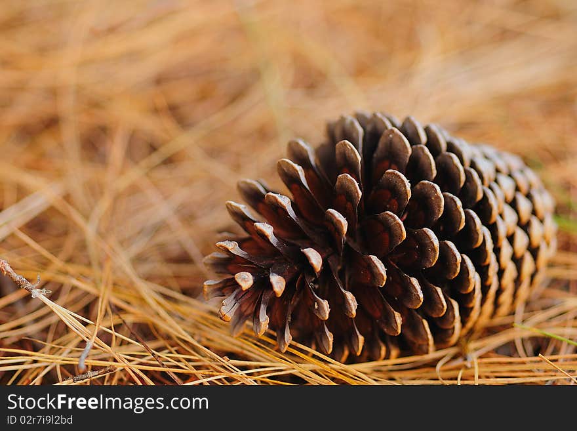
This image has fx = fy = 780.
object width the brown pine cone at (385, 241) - 67 mm.
